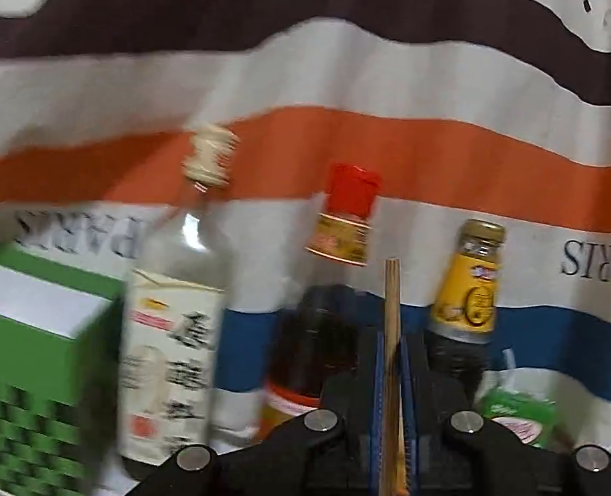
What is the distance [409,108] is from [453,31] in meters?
0.072

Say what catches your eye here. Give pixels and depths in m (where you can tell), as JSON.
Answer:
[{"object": "red-capped dark bottle", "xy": [322, 324], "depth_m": 0.268}, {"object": "thin wooden chopstick", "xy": [385, 457]}, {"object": "clear bottle", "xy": [176, 324]}, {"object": "yellow-capped bottle", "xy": [465, 304], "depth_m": 0.269}]

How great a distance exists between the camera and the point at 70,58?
0.217 metres

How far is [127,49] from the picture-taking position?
0.240m

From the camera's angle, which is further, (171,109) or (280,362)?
(171,109)

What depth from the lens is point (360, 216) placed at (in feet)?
0.878

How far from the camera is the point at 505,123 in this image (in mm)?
275

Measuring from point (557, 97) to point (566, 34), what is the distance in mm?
69

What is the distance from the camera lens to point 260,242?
0.902 ft

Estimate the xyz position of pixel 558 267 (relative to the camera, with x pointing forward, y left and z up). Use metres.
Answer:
(0.325, -0.231, -0.020)

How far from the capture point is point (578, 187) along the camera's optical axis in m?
0.311

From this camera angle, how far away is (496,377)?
1.089ft

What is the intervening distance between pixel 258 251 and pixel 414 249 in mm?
112

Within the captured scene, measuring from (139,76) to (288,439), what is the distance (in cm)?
27.1

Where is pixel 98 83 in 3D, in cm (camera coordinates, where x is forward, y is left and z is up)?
(24.0, 14.8, 10.9)

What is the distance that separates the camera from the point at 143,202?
1.041ft

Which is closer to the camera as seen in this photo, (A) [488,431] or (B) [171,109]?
(A) [488,431]
